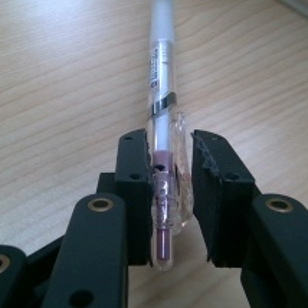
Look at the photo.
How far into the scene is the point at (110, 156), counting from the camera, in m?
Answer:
0.131 meters
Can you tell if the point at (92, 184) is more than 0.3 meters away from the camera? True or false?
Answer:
False
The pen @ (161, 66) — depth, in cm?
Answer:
12.4 centimeters
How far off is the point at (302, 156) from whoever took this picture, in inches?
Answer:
5.5 inches
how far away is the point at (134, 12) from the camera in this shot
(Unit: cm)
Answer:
17.7 centimeters
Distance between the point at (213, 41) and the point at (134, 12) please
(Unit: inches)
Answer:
1.9 inches
